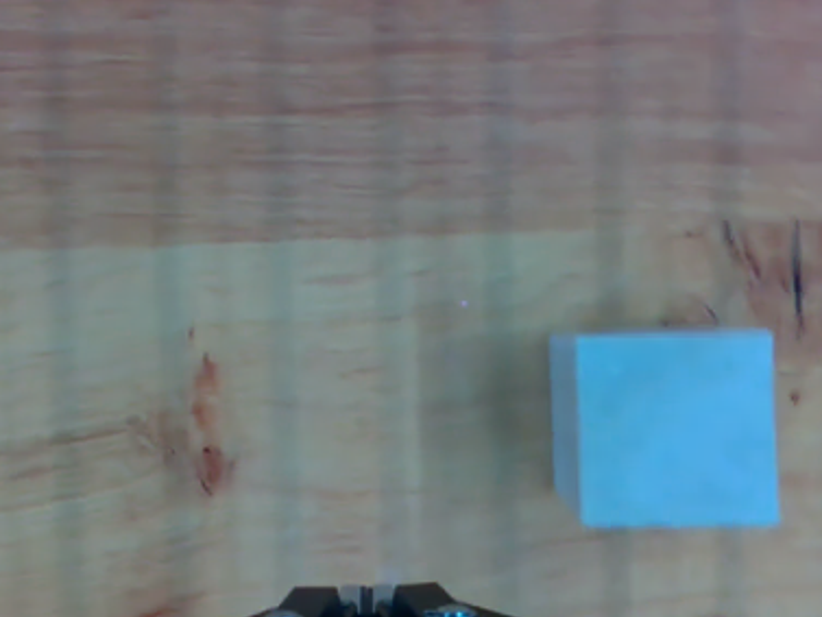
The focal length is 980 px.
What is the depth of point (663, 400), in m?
0.298
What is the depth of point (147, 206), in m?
0.361
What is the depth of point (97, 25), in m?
0.359
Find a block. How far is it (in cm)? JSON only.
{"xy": [663, 456], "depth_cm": 29.8}
